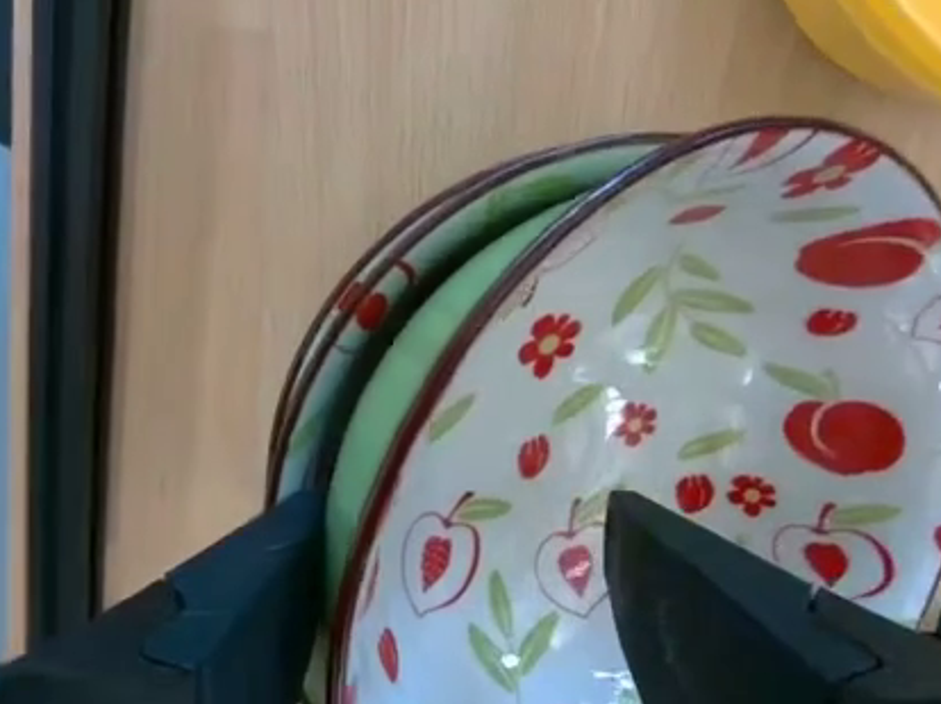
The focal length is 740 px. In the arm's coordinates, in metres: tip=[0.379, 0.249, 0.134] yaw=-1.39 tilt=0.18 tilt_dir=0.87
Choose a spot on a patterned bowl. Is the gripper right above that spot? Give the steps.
Patterned bowl: pixel (723, 369)
Going straight down, the gripper lands at: (471, 487)
Error right in the picture ≈ 0.047 m
Error up in the picture ≈ 0.018 m
Picture right, in the arm's axes = (cos(yaw), sin(yaw)) = (cos(-1.39), sin(-1.39)) = (0.180, -0.984)
Picture up, in the arm's axes = (-sin(yaw), cos(yaw)) = (0.984, 0.180)
Move = error right · picture right + error up · picture up = 0.047 · (0.180, -0.984) + 0.018 · (0.984, 0.180) = (0.026, -0.043) m
Goal = tip + move = (0.379, 0.249) + (0.026, -0.043) = (0.405, 0.206) m
Length of the move = √(0.026² + (-0.043)²) = 0.050 m
Lined up (within 0.02 m)? 0.050 ≥ 0.02, so no
